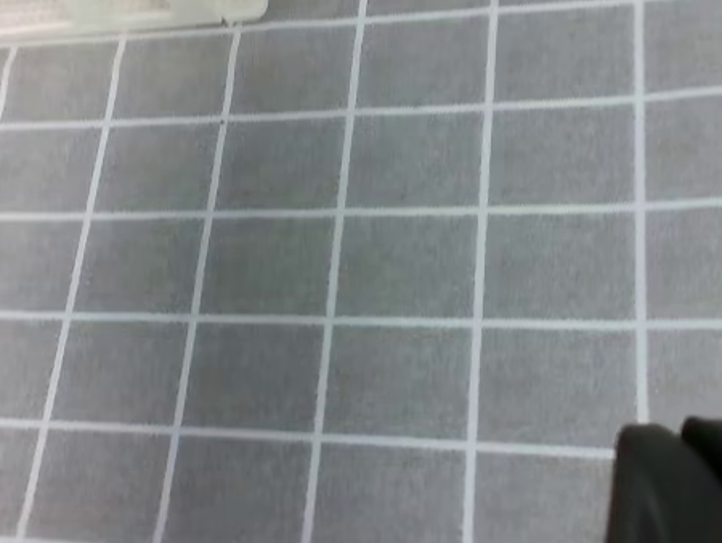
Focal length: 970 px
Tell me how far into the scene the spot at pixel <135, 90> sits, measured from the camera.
35 cm.
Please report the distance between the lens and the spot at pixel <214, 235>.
33 cm.
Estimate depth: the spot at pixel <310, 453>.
29 cm.
